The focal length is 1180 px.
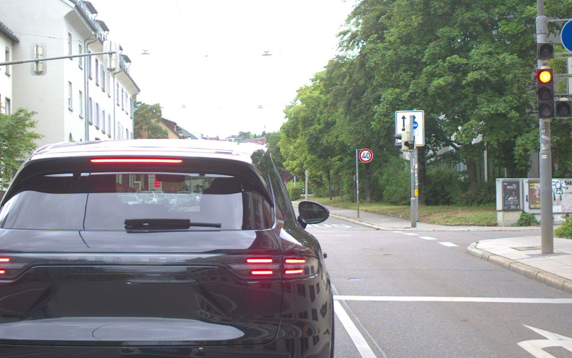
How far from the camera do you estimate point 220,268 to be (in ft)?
17.5

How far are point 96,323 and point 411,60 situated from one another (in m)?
39.8

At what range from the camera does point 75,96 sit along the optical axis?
224 feet

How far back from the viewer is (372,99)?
5564 centimetres

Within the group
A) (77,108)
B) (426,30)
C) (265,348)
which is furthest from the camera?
(77,108)

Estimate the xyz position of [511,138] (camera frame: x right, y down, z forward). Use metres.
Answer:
(7.80, -1.39, 40.93)

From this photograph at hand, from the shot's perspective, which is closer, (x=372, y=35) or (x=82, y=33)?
(x=372, y=35)

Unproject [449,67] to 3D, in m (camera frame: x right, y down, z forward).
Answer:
(5.83, -3.92, 41.99)

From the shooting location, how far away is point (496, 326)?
38.8 ft

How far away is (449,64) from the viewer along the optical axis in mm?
42511

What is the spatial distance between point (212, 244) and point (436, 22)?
39.6m

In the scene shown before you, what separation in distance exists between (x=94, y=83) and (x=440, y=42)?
3691 centimetres

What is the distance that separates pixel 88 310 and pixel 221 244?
67 centimetres

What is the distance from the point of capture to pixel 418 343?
34.4ft

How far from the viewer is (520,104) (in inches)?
1590

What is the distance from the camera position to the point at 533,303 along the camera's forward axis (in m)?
13.9

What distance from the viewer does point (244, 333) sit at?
5277 mm

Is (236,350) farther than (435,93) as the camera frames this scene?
No

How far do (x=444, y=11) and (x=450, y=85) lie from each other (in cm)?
325

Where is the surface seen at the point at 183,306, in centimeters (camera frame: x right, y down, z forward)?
(-46, 57, 533)

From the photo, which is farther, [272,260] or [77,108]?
[77,108]

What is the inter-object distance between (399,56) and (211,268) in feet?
130

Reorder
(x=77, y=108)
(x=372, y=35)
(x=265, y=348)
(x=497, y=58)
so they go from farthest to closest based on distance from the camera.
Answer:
1. (x=77, y=108)
2. (x=372, y=35)
3. (x=497, y=58)
4. (x=265, y=348)
